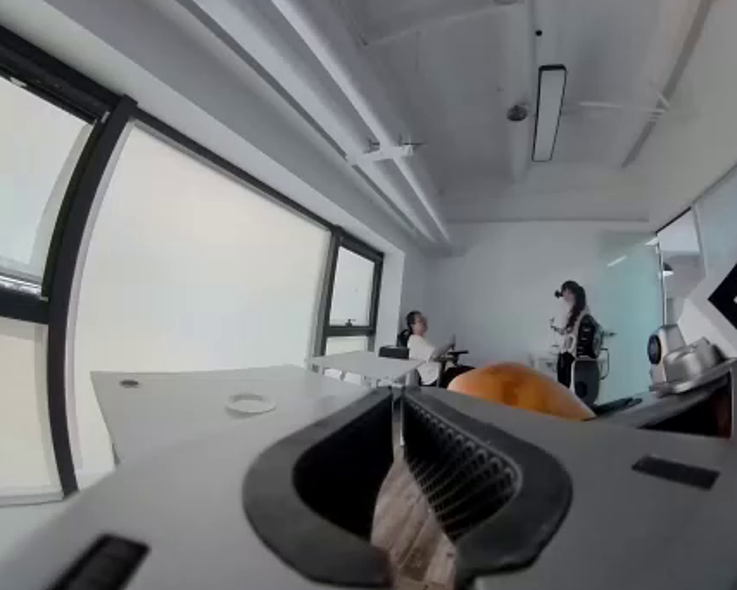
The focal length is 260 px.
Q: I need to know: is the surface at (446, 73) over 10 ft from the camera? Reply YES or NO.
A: NO
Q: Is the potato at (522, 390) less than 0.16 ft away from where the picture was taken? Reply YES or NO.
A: NO
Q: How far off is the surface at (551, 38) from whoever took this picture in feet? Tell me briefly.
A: 3.8 ft or so.
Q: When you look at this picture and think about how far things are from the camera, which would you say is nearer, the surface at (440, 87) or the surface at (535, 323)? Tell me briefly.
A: The surface at (440, 87).
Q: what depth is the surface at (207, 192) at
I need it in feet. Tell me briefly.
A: 4.0 ft, roughly.
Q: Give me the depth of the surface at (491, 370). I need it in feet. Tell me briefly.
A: Around 0.4 ft.
